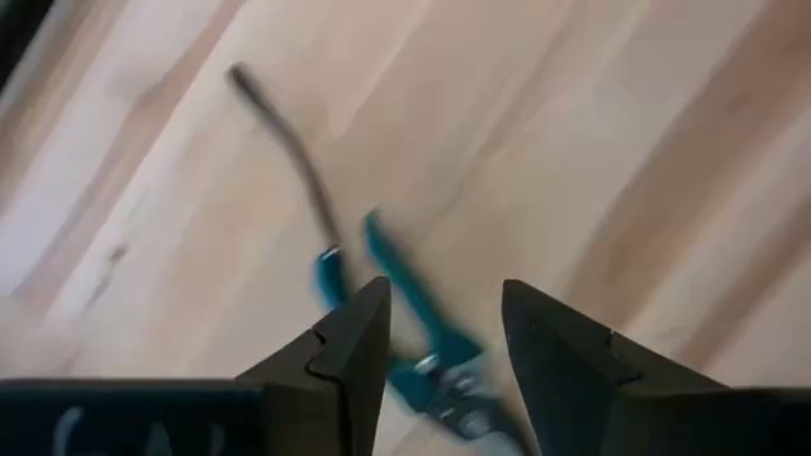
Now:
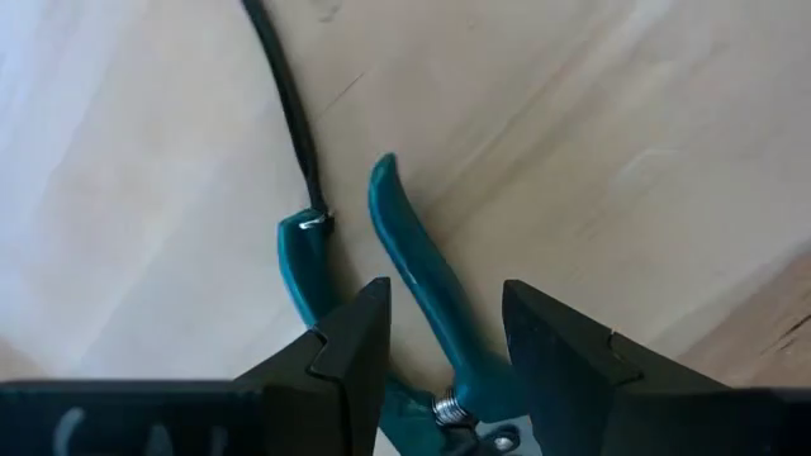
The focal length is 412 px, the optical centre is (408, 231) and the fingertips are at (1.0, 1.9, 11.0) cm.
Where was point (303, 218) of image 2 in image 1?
[325, 251]
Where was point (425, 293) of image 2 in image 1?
[407, 292]
